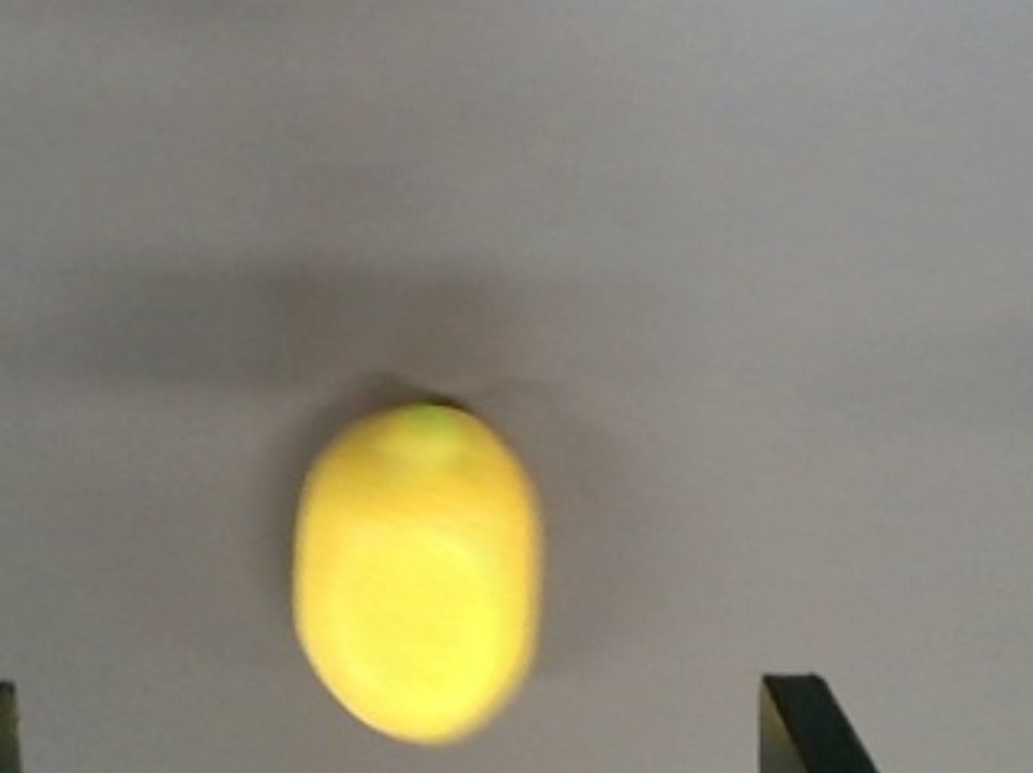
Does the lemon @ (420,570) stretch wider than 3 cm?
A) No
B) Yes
B
